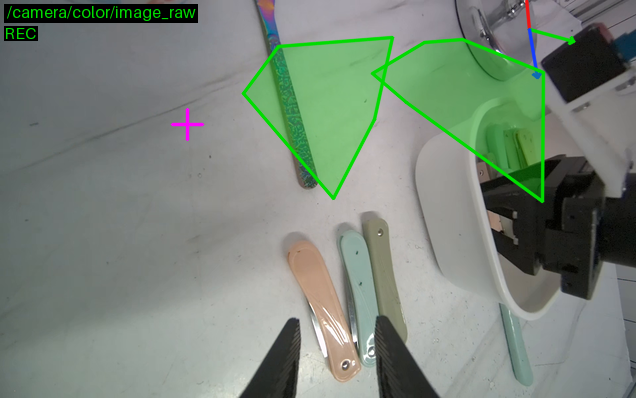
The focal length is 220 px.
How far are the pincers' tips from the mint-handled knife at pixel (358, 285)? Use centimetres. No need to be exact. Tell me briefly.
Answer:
8 cm, roughly.
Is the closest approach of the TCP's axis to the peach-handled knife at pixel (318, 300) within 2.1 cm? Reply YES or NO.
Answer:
NO
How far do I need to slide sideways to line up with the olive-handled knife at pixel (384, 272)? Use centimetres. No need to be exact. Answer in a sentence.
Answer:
I'd say 4 cm to the right.
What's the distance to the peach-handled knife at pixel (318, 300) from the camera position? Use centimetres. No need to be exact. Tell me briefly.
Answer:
15 cm or so.
